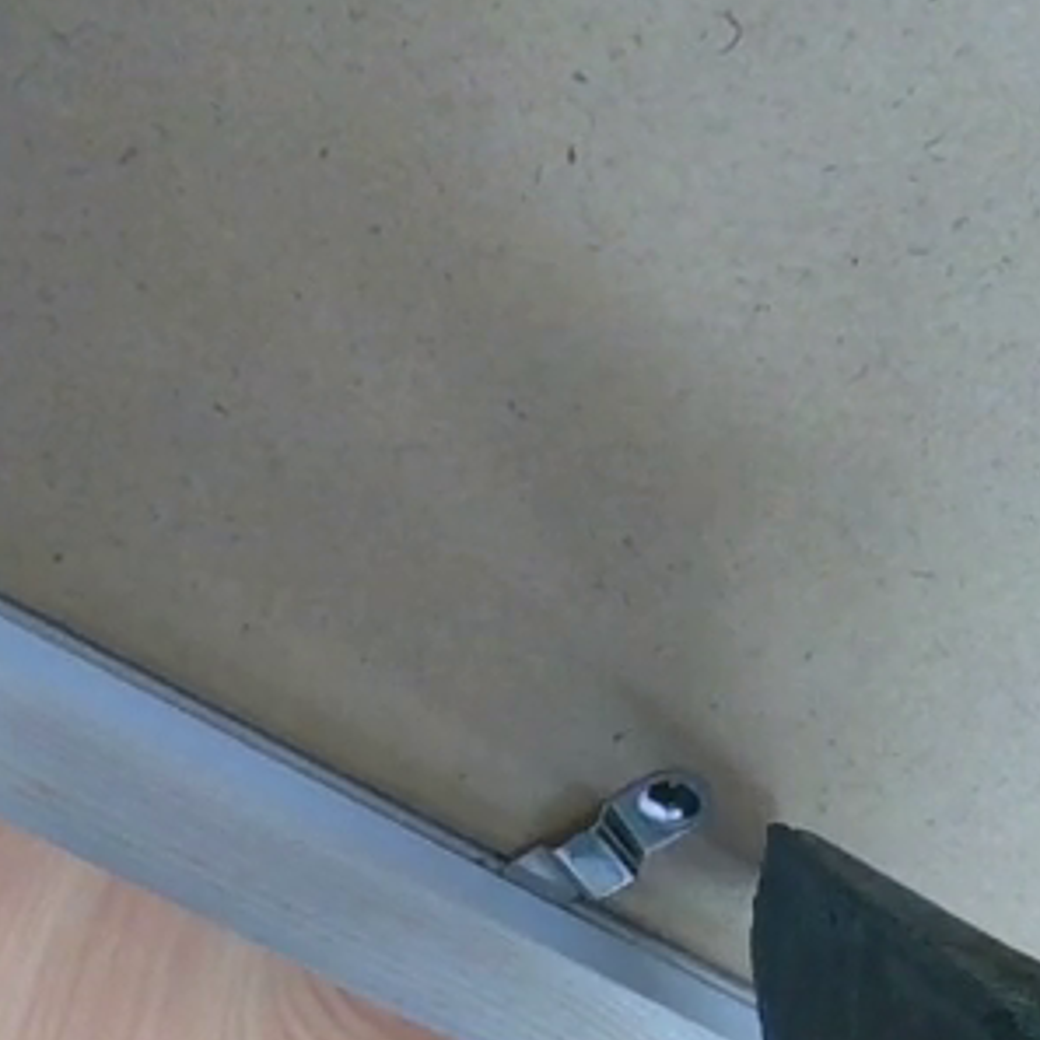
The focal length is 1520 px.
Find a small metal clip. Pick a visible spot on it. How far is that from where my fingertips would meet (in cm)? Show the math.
Where the fingertips would meet: at (332, 856), depth: about 14.9 cm
Small metal clip: at (653, 807), depth: about 15.0 cm
Forward = object depth - fingertip depth = 15.0 - 14.9 = 0.1 cm
Right of the fingertips: about 3.2 cm
Down from the fingertips: about -0.5 cm
Straight-line distance = sqrt(forward^2 + right^2 + down^2) = sqrt(0.1^2 + 3.2^2 + (-0.5)^2) = 3.2 cm
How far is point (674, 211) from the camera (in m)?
0.121
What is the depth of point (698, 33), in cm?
11.4
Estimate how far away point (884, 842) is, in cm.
15.2
